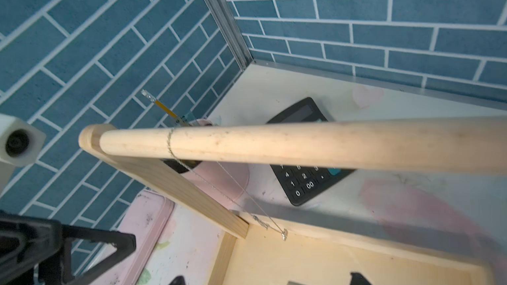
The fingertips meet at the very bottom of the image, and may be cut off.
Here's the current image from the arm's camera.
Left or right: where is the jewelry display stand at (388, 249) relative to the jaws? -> Right
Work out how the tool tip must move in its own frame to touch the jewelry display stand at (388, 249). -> 14.2 cm right, 11.2 cm down, 12.1 cm forward
